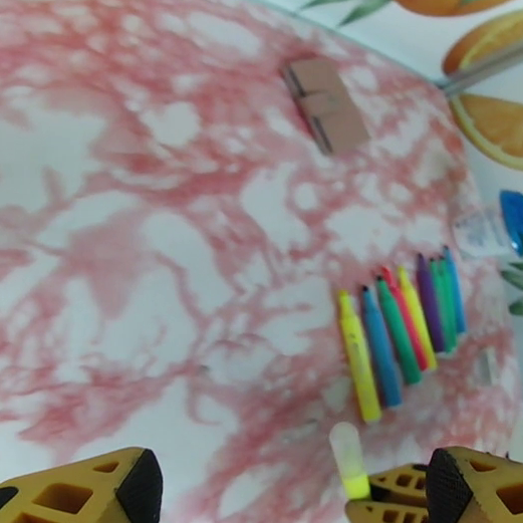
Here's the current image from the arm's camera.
- Which has less clearance from the photo's bottom edge, the pink pen at [384, 271] or the green pen at [405, 351]?
= the green pen
- Nudging the blue pen at [373, 322] sideways with fingers on its right side in the camera's view: away from the gripper or toward the gripper?
= toward the gripper
